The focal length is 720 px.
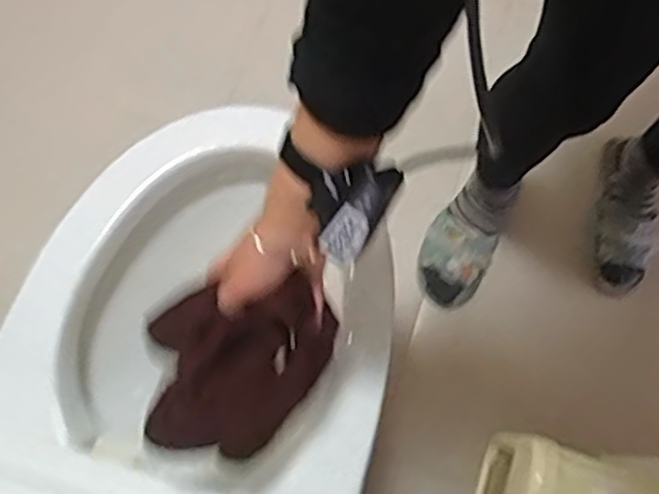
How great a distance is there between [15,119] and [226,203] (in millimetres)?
765

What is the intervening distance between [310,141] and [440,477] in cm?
72.3

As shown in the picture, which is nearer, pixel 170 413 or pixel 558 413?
pixel 170 413

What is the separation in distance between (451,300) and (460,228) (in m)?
0.108

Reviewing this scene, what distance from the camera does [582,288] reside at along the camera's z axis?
1082 millimetres

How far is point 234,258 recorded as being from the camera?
54.3 centimetres

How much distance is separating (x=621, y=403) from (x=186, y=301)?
2.334 ft

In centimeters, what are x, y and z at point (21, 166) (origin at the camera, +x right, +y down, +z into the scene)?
(-58.6, -15.4, 138.9)

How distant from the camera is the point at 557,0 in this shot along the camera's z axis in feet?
2.088

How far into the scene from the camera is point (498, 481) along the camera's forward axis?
556mm

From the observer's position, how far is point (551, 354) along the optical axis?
1074mm

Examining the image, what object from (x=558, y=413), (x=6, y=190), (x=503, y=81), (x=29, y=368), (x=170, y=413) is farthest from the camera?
(x=6, y=190)

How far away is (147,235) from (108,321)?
0.100 meters

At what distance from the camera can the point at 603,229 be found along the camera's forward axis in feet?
3.438

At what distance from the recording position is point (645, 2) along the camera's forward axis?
23.22 inches

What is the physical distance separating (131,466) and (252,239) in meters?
0.292

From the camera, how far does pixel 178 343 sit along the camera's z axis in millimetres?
584

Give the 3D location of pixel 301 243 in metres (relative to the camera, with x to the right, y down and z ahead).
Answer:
(-0.020, -0.002, 0.514)

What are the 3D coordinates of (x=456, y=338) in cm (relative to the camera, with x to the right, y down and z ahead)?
(19.6, 14.1, 110.1)

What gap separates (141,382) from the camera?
2.515 feet

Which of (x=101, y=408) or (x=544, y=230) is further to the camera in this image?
(x=544, y=230)

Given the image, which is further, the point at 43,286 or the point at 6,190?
the point at 6,190

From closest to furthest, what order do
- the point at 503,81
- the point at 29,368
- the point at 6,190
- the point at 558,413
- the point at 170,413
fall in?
1. the point at 170,413
2. the point at 29,368
3. the point at 503,81
4. the point at 558,413
5. the point at 6,190
